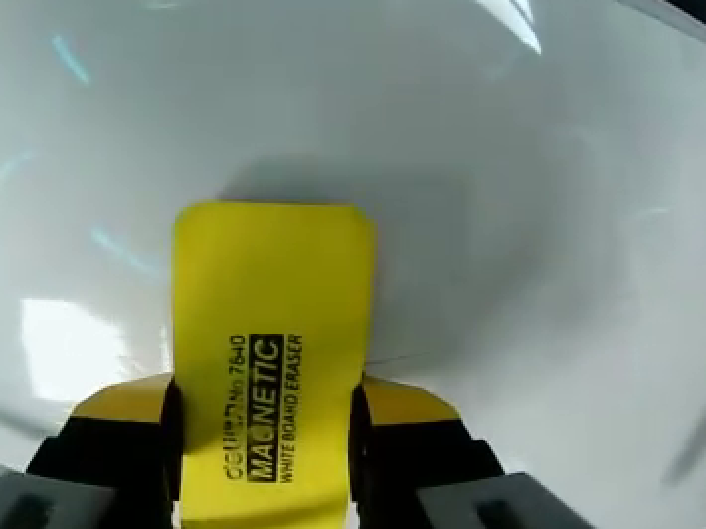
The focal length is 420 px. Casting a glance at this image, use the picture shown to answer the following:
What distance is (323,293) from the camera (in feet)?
0.318

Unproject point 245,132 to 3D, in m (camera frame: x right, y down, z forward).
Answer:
(-0.032, -0.040, 0.118)

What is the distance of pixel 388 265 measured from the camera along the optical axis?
133mm

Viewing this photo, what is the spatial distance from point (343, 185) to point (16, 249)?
0.362 feet

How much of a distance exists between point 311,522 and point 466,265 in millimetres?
93

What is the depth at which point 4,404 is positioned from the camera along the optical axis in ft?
0.359

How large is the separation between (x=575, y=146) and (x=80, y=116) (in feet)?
0.591

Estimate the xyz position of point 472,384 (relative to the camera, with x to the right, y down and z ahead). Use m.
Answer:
(0.045, 0.044, 0.146)

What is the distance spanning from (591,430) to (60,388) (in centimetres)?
22.3

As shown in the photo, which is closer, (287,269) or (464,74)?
(287,269)

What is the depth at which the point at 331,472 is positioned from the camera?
0.330ft

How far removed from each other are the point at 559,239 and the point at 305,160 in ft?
0.329

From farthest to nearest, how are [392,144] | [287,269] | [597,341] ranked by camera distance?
[597,341]
[392,144]
[287,269]

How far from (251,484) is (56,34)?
0.502 feet

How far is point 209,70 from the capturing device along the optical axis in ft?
0.371

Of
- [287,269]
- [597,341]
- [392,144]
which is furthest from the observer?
[597,341]

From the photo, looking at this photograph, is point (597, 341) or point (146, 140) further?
point (597, 341)

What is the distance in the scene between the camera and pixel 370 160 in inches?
5.02

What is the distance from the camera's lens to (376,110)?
4.97 inches

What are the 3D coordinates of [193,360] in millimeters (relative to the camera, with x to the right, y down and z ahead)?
(-36, 23, 91)

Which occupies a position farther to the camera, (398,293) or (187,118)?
(398,293)

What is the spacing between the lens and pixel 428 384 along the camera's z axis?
0.464ft

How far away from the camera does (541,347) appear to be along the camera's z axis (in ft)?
0.496
